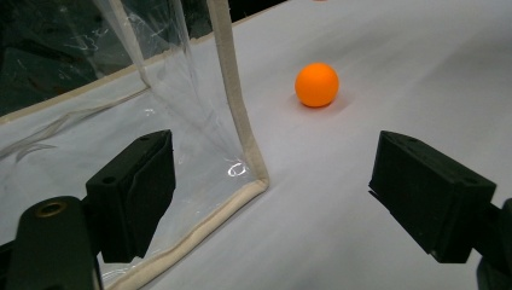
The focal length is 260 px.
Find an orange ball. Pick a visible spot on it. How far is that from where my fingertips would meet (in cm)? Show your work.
Where the fingertips would meet: at (279, 149), depth ≈ 11.2 cm
Orange ball: at (316, 81), depth ≈ 23.3 cm
Forward = object depth - fingertip depth = 23.3 - 11.2 = 12.1 cm
Right of the fingertips ≈ 4.4 cm
Down from the fingertips ≈ -5.8 cm
Distance = √(forward² + right² + down²) = √(12.1² + 4.4² + (-5.8)²) = 14.1 cm
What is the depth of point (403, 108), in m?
0.233
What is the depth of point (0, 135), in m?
0.309
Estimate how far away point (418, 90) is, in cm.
25.1
